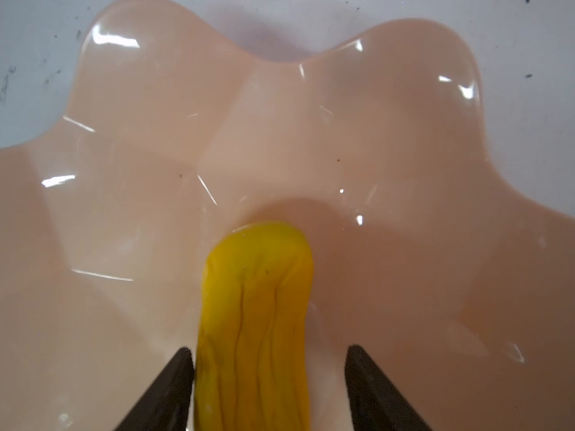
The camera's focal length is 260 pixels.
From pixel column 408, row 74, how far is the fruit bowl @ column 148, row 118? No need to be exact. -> 9 centimetres.
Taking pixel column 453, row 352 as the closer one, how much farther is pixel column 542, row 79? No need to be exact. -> 5 centimetres.
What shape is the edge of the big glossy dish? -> wavy, with rounded lobes
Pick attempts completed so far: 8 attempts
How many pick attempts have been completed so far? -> 8 attempts
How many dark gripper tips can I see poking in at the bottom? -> two
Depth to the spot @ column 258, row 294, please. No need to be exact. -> 9 centimetres.
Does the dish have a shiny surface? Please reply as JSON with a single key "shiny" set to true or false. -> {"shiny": true}
